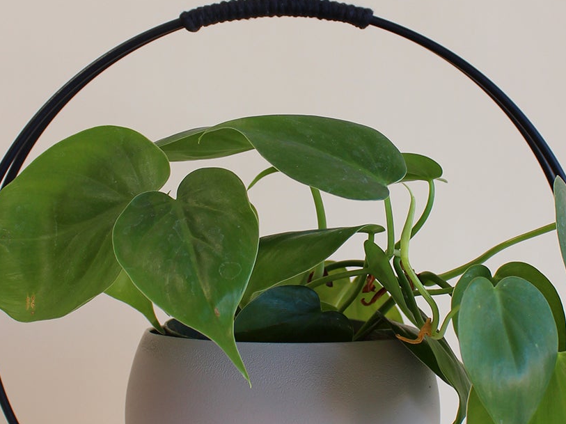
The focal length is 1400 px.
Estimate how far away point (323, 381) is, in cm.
55.5
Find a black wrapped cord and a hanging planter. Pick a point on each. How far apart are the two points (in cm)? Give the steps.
Black wrapped cord: pixel (274, 10), depth ≈ 57.9 cm
Hanging planter: pixel (300, 344), depth ≈ 56.0 cm
Offset in the image plane ≈ 13.7 cm
Depth offset = 57.9 - 56.0 = 1.9 cm
Straight-line distance = √(offset in the image plane² + depth offset²) = √(13.7² + 1.9²) = 13.8 cm
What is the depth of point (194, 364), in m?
0.562
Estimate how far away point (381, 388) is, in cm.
55.9
